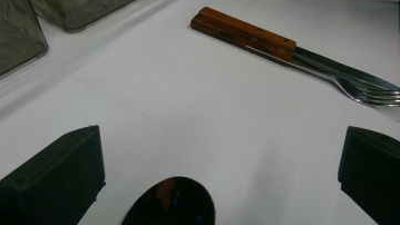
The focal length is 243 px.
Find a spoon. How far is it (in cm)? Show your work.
Position in the image: (166, 218)
Edges: (126, 214), (214, 214)
Size in pixels = 214 - 126 = 88 px
Actual size ~ 3.9 cm
Distance from the camera = focal length * actual size / size in pixels = 243 * 3.9 / 88 = 10.8 cm
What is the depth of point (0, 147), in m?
0.13
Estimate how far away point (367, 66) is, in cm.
23.0
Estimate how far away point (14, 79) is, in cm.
16.6
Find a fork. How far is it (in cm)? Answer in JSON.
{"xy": [377, 90], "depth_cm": 19.6}
